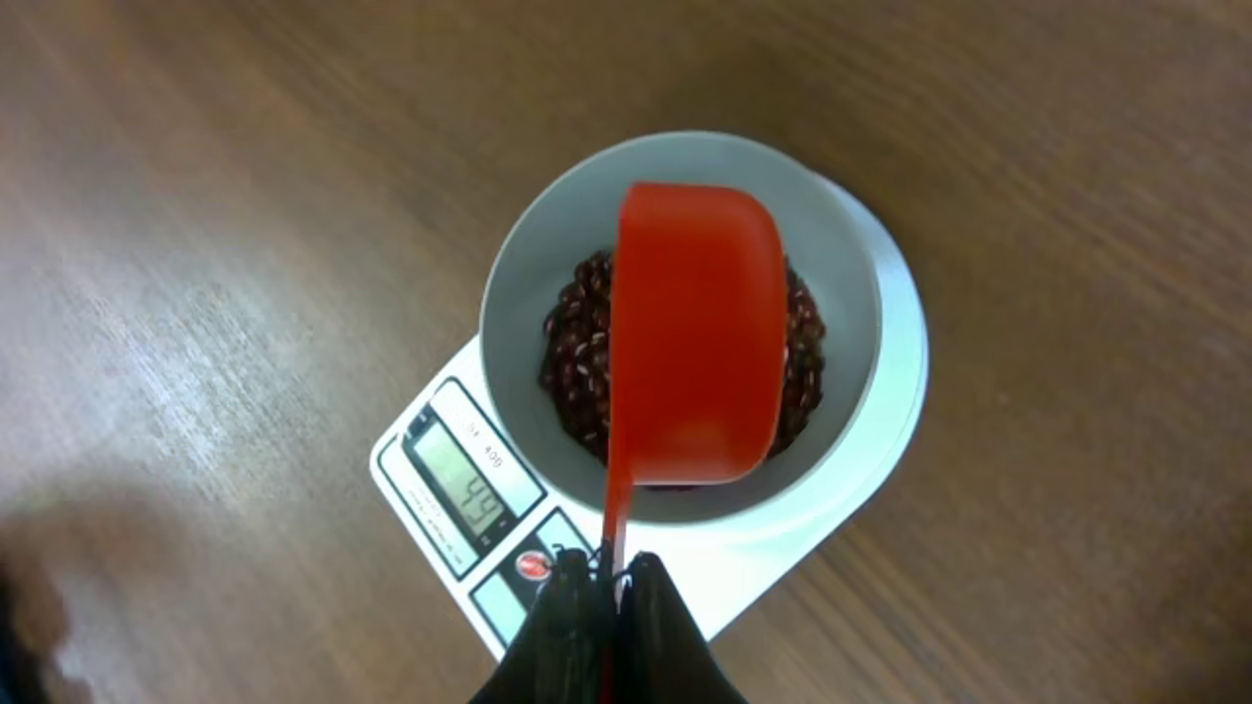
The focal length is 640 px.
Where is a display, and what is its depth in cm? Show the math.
Position in the image: (476, 501)
Endpoints: (426, 431), (489, 522)
Size in pixels = √((489 − 426)² + (522 − 431)²) = 111 px
Actual size ≈ 4.9 cm
Depth = focal length × actual size ÷ size in pixels = 640 × 4.9 ÷ 111 = 28.3 cm
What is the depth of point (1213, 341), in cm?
22.5
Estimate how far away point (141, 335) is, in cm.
35.5
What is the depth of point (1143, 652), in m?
0.212
